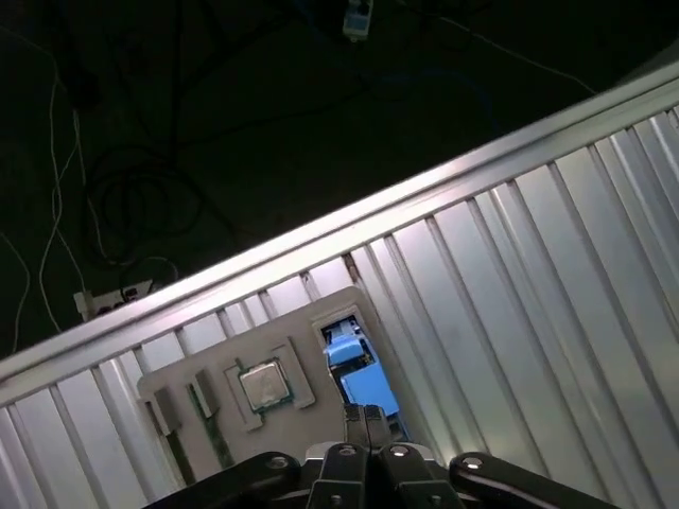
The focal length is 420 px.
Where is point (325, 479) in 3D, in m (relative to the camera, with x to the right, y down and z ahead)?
(-0.003, 0.050, 0.094)

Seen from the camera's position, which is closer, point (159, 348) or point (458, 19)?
point (159, 348)

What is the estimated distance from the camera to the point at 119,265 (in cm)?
119.6

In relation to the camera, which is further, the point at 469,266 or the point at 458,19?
the point at 458,19

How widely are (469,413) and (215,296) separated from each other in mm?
243

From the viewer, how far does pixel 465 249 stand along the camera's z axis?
36.7cm

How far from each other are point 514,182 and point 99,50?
51.54 inches

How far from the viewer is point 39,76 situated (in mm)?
1208

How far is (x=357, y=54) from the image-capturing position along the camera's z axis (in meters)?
1.21

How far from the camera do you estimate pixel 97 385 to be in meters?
0.36

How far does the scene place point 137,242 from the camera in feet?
3.93

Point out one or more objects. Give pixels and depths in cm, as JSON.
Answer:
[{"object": "processor chip", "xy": [263, 383], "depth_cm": 34.1}, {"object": "disk", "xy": [349, 355], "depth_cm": 20.0}]

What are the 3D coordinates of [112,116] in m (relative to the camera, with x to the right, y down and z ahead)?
(-0.656, -0.417, 1.203)

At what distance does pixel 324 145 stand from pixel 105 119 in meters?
0.64

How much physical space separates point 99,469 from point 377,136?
3.468ft

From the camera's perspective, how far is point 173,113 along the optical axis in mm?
1202

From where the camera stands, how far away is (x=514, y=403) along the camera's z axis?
36.3 cm

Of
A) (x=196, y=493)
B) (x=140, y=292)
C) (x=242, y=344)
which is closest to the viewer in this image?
(x=196, y=493)
